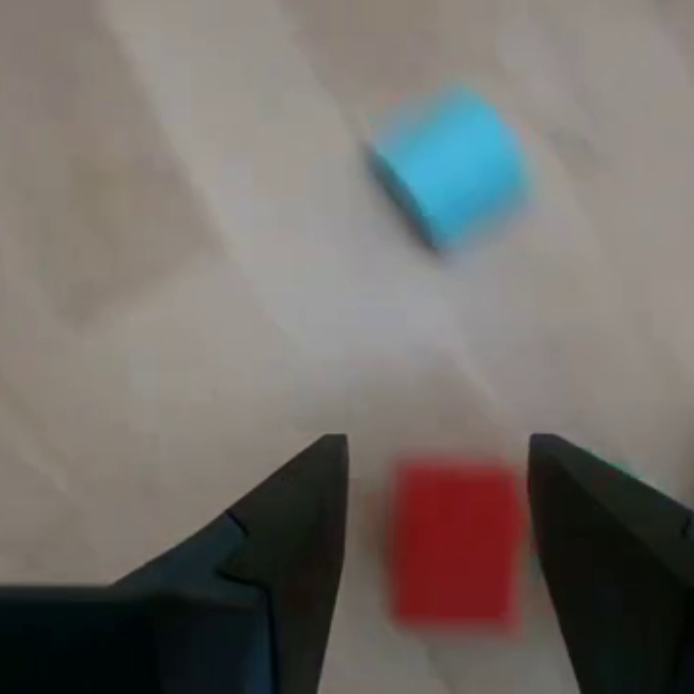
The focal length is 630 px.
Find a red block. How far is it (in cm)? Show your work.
Pixel: (459, 523)
Endpoints: (453, 625), (461, 459)
Size in pixels = sqrt((461 - 453)**2 + (625 - 459)**2) = 166 px
Physical size ~ 3.7 cm
Distance = focal length * physical size / size in pixels = 630 * 3.7 / 166 = 14.0 cm
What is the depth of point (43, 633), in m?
0.036
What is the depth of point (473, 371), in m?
0.168
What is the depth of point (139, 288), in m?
0.170
